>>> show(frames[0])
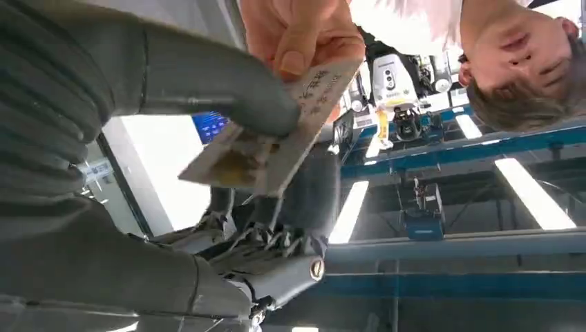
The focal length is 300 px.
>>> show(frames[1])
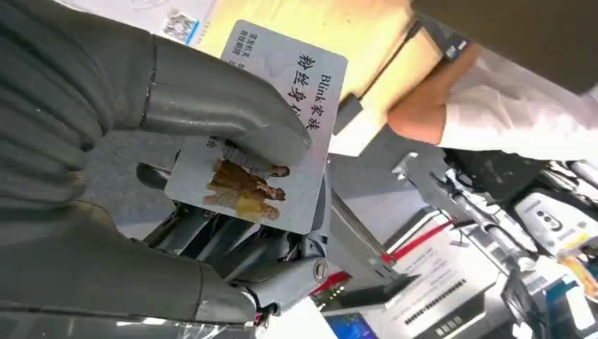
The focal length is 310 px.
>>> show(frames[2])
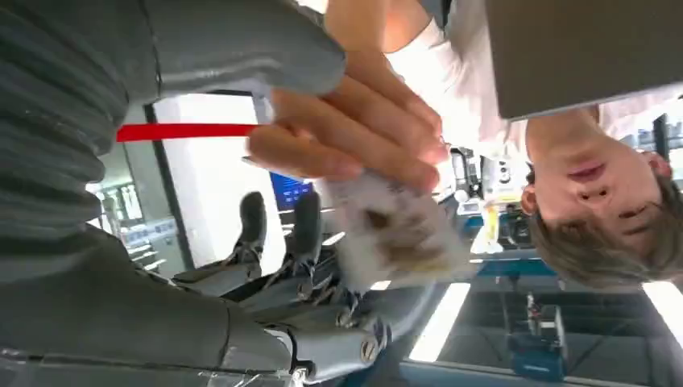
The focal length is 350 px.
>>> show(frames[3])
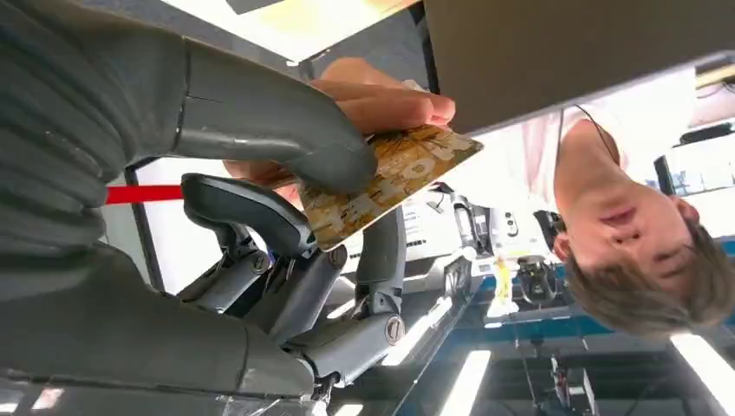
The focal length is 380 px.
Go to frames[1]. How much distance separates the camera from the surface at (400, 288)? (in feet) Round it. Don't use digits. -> four feet
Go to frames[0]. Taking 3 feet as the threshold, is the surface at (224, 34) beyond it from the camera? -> yep
